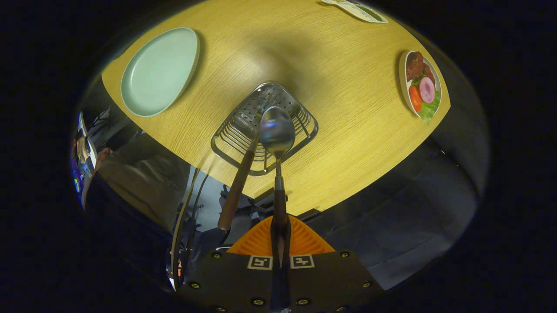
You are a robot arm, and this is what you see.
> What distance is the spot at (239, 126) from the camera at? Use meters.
0.220 m or so.
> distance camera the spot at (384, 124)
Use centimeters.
Its depth is about 22.8 cm.
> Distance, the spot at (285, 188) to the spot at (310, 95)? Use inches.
About 9.7 in, straight-line.
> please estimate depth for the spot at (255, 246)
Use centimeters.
It's 8.5 cm away.
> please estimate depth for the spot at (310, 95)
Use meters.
Estimated at 0.195 m.
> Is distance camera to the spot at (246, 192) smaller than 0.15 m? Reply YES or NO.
NO
